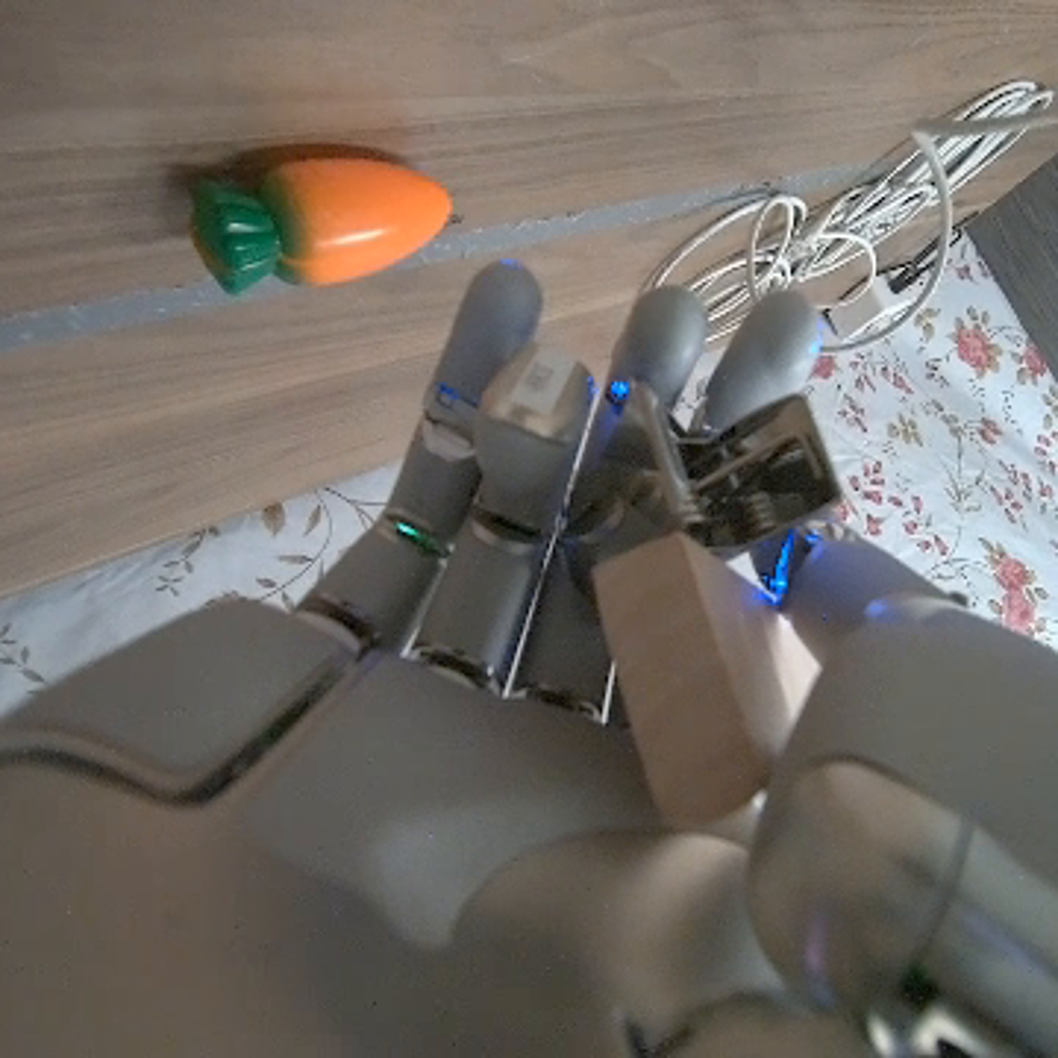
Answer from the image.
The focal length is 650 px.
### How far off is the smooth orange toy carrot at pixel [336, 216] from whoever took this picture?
Roughly 22.4 cm.

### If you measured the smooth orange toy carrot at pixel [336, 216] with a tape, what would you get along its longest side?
Roughly 9.0 cm.

